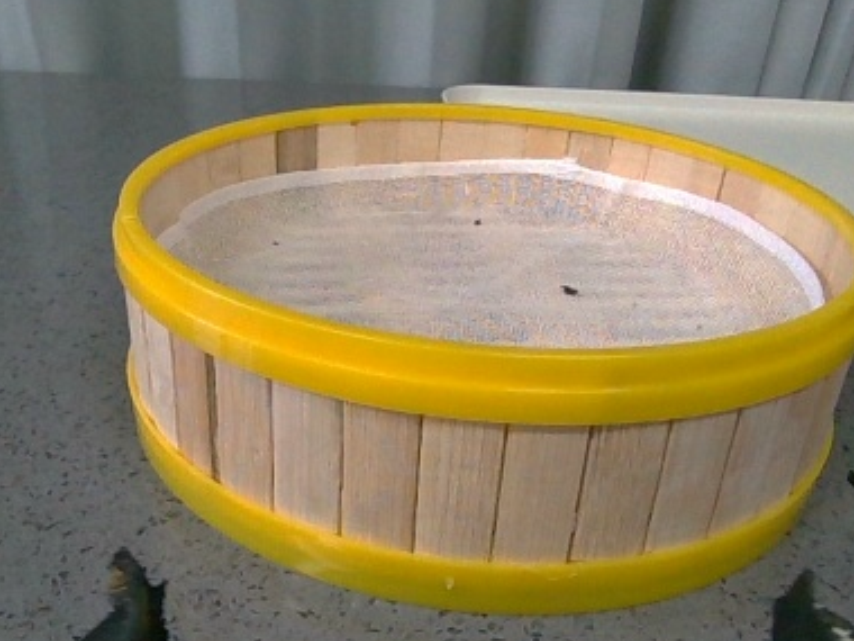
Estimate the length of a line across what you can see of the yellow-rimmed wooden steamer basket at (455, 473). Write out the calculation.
Actual size ≈ 17.8 cm
Opposite edges: (130, 327), (840, 391)
Size in the image = sqrt((840 - 130)^2 + (391 - 327)^2) = 713 px
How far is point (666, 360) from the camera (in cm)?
18.1
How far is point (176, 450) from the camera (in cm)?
23.3
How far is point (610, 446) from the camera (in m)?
0.188
